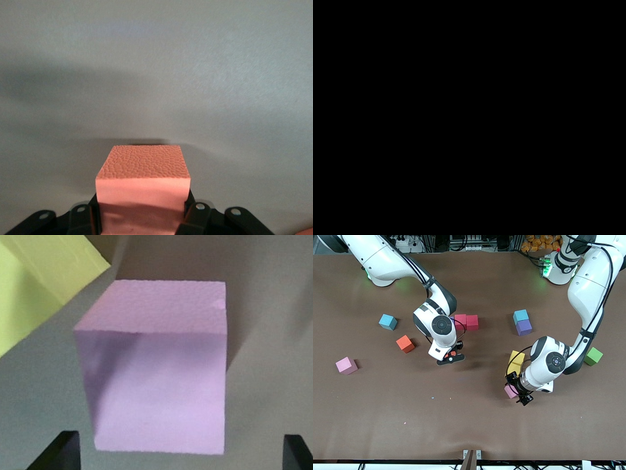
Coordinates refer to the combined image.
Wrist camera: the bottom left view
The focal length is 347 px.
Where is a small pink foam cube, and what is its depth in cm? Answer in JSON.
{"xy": [157, 366], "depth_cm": 13.3}
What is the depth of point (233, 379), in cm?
21.0
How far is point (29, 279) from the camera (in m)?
0.12
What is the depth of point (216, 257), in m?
0.18
